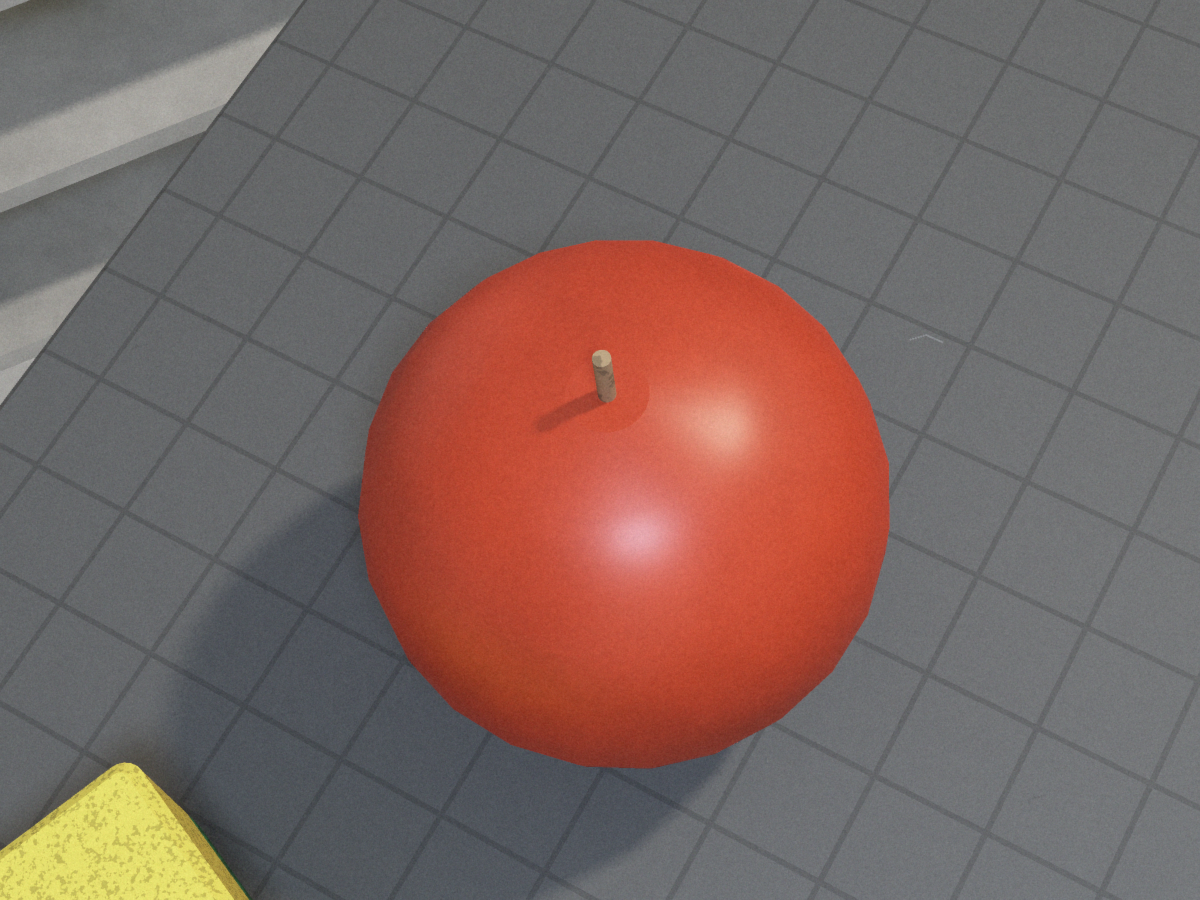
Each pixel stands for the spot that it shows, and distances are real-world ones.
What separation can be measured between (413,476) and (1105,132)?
0.525 feet

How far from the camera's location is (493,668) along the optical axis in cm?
26.3

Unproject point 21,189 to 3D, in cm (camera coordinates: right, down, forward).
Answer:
(-33.9, -15.3, 113.6)

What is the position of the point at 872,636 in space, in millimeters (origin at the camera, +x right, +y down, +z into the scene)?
(45, 30, 317)

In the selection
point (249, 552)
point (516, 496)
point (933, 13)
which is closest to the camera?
point (516, 496)

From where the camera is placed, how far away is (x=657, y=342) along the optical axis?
261mm

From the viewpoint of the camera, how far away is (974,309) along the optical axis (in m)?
0.341

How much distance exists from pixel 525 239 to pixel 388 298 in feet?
0.089

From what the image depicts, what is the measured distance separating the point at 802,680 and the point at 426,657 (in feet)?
0.174

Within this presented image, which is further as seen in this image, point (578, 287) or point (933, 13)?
point (933, 13)

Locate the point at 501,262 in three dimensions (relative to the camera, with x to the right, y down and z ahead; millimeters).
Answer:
(-18, -34, 352)

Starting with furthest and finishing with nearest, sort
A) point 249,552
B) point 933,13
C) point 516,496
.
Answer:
1. point 933,13
2. point 249,552
3. point 516,496

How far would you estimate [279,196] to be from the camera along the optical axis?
36.2 cm

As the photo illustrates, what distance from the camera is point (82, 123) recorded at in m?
1.149

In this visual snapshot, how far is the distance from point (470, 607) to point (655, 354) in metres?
0.042

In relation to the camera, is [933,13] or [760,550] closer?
[760,550]

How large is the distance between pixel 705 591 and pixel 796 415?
0.027m

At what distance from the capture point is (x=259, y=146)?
0.367m

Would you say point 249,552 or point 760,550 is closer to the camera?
point 760,550

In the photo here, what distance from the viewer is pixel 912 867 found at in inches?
11.82

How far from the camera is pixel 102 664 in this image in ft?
1.065

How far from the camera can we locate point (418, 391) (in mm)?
270
